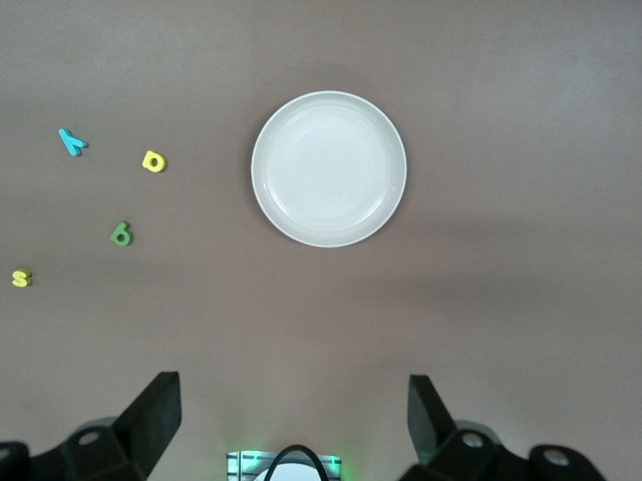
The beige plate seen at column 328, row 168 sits 20.2 inches from the camera.
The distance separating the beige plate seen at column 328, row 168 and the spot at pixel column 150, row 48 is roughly 10.4 inches.
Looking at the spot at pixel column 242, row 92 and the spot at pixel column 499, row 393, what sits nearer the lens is the spot at pixel column 242, row 92.
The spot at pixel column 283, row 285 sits 22.4 inches from the camera.
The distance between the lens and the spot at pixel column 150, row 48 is 18.6 inches.
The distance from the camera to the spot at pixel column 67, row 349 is 23.5 inches.
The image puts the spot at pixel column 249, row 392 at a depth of 24.6 inches.
